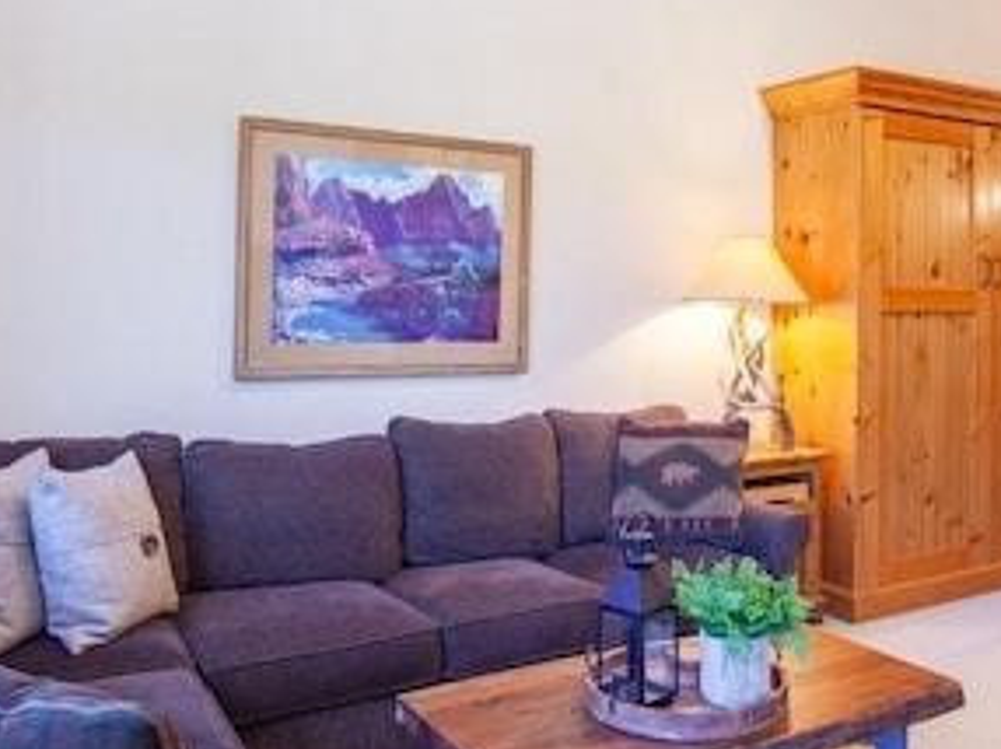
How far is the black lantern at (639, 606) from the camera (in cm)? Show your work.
Endpoints: (636, 526), (635, 705)
True size ≈ 39.1 cm
Size in pixels = √((636 - 635)² + (705 - 526)²) = 179 px
Focal length ≈ 1040 px
Depth = focal length × true size / size in pixels = 1040 × 39.1 / 179 = 227.2 cm
